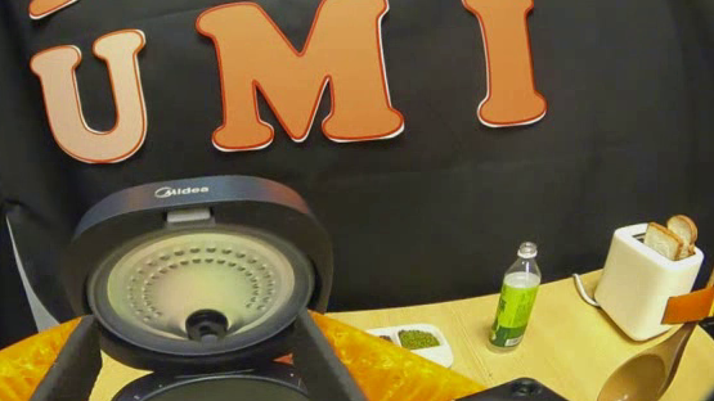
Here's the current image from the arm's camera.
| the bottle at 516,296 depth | 60.0 centimeters. |
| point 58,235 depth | 90.7 centimeters. |
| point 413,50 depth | 71.9 centimeters. |
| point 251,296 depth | 37.1 centimeters. |
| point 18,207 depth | 83.6 centimeters. |
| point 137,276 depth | 31.3 centimeters. |
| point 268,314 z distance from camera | 39.4 centimeters. |
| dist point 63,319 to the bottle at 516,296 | 120.9 centimeters. |
